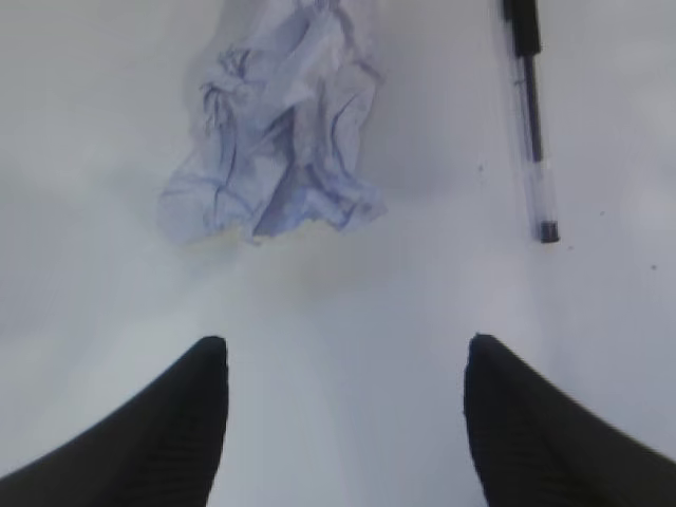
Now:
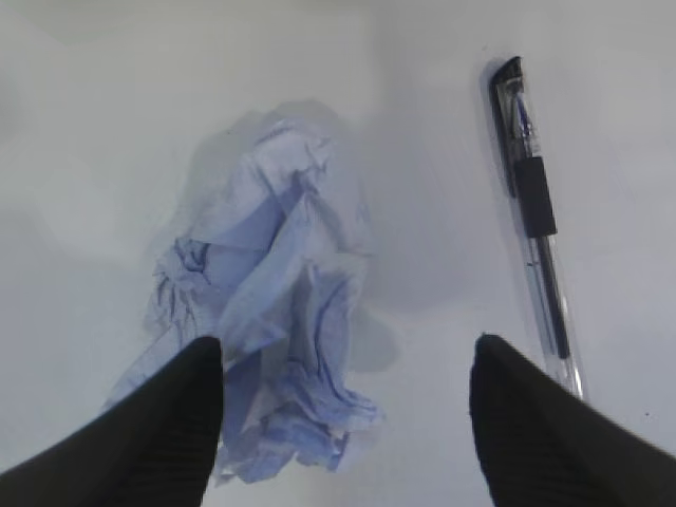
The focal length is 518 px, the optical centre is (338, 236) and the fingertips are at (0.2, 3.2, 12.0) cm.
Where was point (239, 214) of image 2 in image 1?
[273, 23]
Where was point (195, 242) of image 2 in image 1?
[237, 52]
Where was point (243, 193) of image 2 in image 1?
[277, 5]
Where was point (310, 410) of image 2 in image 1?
[324, 181]
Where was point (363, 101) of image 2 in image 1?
out of view
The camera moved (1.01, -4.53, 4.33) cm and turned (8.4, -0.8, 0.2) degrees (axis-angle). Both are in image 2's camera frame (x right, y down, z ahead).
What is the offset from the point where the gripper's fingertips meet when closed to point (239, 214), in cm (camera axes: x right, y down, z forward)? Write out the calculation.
Match in image 1: (273, 23)
Lens distortion: small
Corrected for the turn = (273, 23) rotated by (-8.4, 0.8, -0.2) degrees = (283, 108)
Shift in y = 108 - 214 = -106 px
Pixels from centre = 108 - 236 = -128 px
Depth = (focal length * move down - pixels from centre * move ahead) / shift = (518 * (-4.53) - (-128) * 4.33) / (-106) = (-2346.54 - (-554.24)) / (-106) = -1792.3 / (-106) = 16.9 cm
Right of the camera = (x - centre x) * depth / focal length = (239 - 338) * 16.9 / 518 = -3.2 cm
Down from the camera = (y - centre y) * depth / focal length = (214 - 236) * 16.9 / 518 = -0.7 cm
Offset = (right, down, depth) - fingertips = (-3.2, -0.7, 16.9) - (0.2, 3.2, 12.0) = (-3.4, -3.9, 4.9) cm
Would closing now pinch that exact spot? no
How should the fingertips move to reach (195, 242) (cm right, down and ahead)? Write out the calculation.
Match in image 1: (237, 52)
Lens distortion: small
Corrected for the turn = (237, 52) rotated by (-8.4, 0.8, -0.2) degrees = (248, 135)
Shift in y = 135 - 242 = -107 px
Pixels from centre = 135 - 236 = -101 px
Depth = (focal length * move down - pixels from centre * move ahead) / shift = (518 * (-4.53) - (-101) * 4.33) / (-107) = (-2346.54 - (-437.33)) / (-107) = -1909.21 / (-107) = 17.8 cm
Right of the camera = (x - centre x) * depth / focal length = (195 - 338) * 17.8 / 518 = -4.9 cm
Down from the camera = (y - centre y) * depth / focal length = (242 - 236) * 17.8 / 518 = 0.2 cm
Offset = (right, down, depth) - fingertips = (-4.9, 0.2, 17.8) - (0.2, 3.2, 12.0) = (-5.1, -3.0, 5.8) cm
Would closing now pinch that exact spot? no
